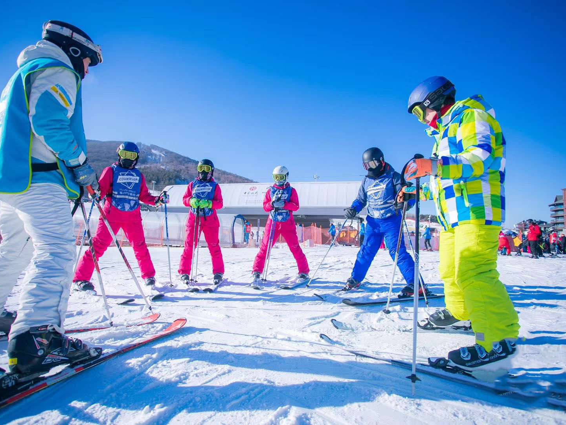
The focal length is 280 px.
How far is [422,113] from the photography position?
246cm

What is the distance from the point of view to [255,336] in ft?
7.82

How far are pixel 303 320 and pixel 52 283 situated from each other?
2097mm

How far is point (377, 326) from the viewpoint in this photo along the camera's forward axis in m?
2.75

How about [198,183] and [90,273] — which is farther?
[198,183]

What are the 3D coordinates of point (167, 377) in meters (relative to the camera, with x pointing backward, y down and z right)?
(-1.65, 0.96, -0.68)

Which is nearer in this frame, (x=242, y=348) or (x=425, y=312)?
(x=242, y=348)

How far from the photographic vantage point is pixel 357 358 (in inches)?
77.1

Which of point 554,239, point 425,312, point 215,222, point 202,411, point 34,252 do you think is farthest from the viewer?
point 554,239

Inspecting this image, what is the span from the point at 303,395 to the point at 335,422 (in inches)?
10.1

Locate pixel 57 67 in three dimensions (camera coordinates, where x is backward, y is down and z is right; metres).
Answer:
(-1.80, -0.92, -1.43)

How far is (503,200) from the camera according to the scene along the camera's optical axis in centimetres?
207

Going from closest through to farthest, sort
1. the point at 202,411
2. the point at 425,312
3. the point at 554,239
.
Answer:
1. the point at 202,411
2. the point at 425,312
3. the point at 554,239

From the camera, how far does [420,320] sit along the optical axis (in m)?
2.96

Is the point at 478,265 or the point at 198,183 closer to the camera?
the point at 478,265

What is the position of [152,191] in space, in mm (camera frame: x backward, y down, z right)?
(-34471, -2556, -15980)

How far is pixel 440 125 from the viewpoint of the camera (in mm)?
2334

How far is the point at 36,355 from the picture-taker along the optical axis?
1.49m

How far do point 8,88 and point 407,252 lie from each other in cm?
451

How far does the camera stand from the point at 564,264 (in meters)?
9.11

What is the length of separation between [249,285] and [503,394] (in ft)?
12.7

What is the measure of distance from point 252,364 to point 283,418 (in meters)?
0.60

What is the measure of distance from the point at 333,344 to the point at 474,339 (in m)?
1.36
